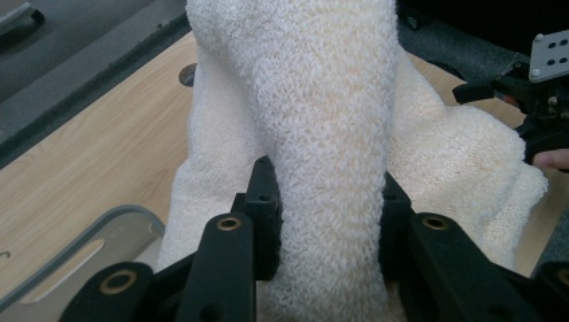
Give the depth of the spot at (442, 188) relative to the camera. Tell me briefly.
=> 9.8 cm, roughly.
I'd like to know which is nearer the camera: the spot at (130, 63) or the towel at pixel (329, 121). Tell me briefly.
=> The towel at pixel (329, 121), by the look of it.
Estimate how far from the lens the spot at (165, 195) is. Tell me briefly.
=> 38.3 cm from the camera.
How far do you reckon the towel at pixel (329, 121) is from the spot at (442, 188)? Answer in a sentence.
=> I'd say 5.3 cm.
